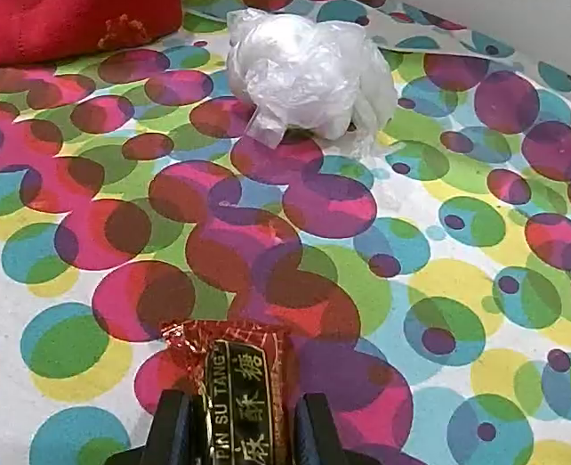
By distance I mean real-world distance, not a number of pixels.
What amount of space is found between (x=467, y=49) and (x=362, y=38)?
75mm

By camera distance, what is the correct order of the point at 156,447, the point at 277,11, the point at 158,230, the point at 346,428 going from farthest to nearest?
the point at 277,11, the point at 158,230, the point at 346,428, the point at 156,447

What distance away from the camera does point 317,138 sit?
0.204 meters

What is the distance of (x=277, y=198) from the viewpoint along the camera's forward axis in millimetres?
180

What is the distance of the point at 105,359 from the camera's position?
0.439 feet

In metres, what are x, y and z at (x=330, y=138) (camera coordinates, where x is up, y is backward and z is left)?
(0.034, -0.199, -0.017)

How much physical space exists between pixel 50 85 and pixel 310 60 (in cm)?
11.9

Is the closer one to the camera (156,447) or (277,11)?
(156,447)

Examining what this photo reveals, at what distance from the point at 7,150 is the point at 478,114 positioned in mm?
192

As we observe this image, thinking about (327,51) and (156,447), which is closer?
(156,447)

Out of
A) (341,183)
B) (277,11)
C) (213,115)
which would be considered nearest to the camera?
(341,183)

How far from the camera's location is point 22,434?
0.116m

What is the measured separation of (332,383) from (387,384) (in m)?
0.015

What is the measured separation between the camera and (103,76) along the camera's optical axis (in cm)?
22.6

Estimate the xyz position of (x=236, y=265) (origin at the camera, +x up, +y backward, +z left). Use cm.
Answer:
(-1.0, -15.9, 1.4)

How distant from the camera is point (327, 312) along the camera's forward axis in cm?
15.0

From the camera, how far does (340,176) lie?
191mm

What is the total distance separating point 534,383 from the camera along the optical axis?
139 millimetres

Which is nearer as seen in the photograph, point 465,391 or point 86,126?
point 465,391

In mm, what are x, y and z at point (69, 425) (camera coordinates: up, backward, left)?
(-47, -120, 52)

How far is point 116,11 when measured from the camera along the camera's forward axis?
0.219 meters

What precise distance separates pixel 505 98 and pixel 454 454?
0.509 ft
